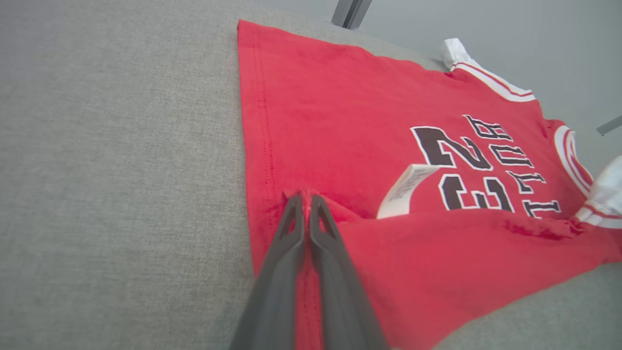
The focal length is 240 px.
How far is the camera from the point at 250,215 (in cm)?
12.9

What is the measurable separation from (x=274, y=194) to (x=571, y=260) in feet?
0.781

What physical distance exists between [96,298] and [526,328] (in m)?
0.258

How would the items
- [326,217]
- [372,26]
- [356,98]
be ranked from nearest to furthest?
[326,217] → [356,98] → [372,26]

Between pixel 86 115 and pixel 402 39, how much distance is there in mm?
658

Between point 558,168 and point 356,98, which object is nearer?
point 356,98

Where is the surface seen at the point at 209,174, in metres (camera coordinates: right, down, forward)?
(-0.059, -0.007, 0.137)

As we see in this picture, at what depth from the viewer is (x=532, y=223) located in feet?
0.602

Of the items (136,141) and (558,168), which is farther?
(558,168)

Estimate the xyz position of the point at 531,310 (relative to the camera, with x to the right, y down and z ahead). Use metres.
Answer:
(0.163, 0.092, 0.166)

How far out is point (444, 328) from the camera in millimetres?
128

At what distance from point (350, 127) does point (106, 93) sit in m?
0.165

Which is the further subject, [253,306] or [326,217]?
[326,217]

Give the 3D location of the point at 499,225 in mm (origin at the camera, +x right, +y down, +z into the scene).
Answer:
(143, 31, 176)

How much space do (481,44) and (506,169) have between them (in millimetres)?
556

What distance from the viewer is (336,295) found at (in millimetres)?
63

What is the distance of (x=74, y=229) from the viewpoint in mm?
106

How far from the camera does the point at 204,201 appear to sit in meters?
0.129

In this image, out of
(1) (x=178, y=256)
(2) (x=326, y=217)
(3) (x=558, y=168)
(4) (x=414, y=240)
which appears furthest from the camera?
(3) (x=558, y=168)

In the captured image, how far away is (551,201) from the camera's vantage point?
8.58 inches

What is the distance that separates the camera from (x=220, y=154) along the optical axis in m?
0.144

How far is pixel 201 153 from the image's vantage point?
141 mm

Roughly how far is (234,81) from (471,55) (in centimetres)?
69.5
